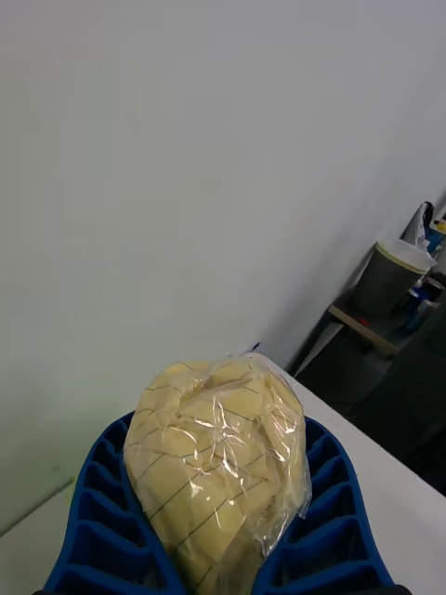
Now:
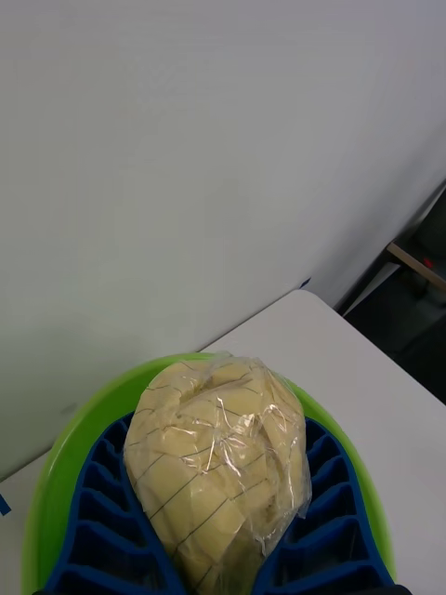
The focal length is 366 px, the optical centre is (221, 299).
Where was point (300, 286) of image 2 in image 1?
[252, 349]
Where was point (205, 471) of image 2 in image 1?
moved
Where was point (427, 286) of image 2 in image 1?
[371, 342]
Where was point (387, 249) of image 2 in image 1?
[329, 311]
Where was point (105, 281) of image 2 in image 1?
[95, 356]
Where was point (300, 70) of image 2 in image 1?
[235, 202]
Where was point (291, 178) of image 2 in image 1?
[235, 268]
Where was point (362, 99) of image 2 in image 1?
[284, 210]
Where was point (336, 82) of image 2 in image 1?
[262, 204]
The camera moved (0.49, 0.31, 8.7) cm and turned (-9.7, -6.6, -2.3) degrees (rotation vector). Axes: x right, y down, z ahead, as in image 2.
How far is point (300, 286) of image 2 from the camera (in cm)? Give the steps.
In image 1: (252, 349)
Lens distortion: small
Corrected for the turn = (252, 349) rotated by (9.7, 6.6, 2.3) degrees = (294, 289)
Parallax in x = 294 − 300 = -6 px, too small to triangulate
Depth ≈ 66.8 cm
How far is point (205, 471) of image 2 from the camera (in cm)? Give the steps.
In image 1: it moved, so can't triangulate
Depth ≈ 8.5 cm
